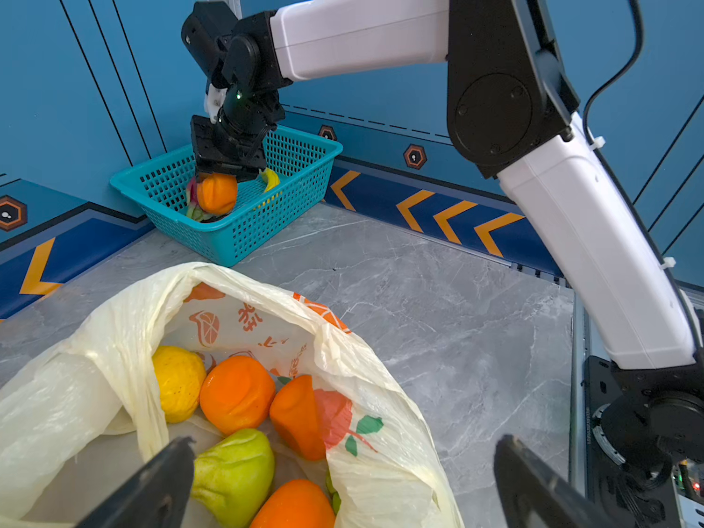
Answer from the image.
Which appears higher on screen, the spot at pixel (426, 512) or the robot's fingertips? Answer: The robot's fingertips are higher in the image.
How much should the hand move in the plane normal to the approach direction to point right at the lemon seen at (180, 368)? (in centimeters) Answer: Aligning the claw with the lemon seen at (180, 368) in the end effector's frame takes 16.9 cm to the left and 14.1 cm down.
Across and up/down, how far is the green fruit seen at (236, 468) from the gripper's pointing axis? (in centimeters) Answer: It's 8.9 cm to the left and 16.7 cm down.
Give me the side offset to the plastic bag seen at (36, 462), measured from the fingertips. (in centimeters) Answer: About 16.4 cm to the left, I think.
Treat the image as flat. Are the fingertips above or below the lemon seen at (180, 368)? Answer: The fingertips appear below the lemon seen at (180, 368) in the image.
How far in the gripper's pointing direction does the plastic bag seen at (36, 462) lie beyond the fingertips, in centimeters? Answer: Roughly 4.9 cm ahead of the tips.
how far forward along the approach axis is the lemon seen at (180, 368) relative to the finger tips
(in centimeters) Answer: Approx. 19.2 cm.
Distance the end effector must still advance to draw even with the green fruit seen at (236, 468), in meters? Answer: 0.108 m from the fingertips.
